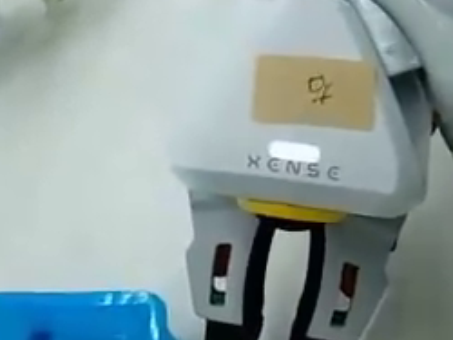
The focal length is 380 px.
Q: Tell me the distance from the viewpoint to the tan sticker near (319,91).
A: Approximately 73 millimetres.
